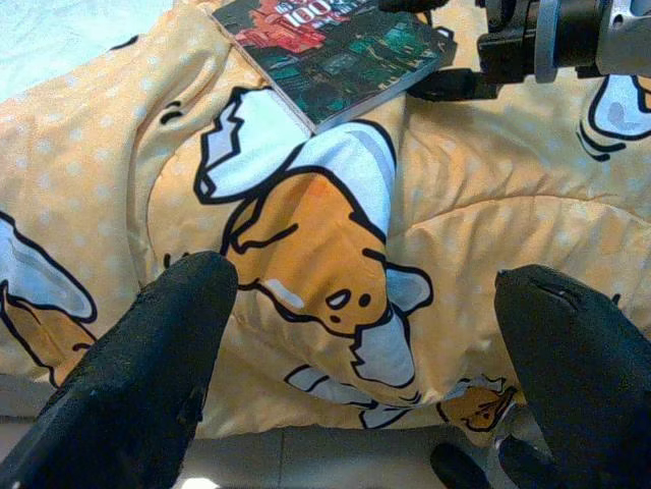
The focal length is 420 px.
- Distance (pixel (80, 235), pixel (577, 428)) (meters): 0.347
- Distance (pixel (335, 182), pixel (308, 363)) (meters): 0.200
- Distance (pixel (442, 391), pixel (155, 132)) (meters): 0.334
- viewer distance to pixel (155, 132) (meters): 0.328
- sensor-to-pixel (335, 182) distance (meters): 0.306
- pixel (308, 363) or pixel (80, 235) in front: pixel (80, 235)
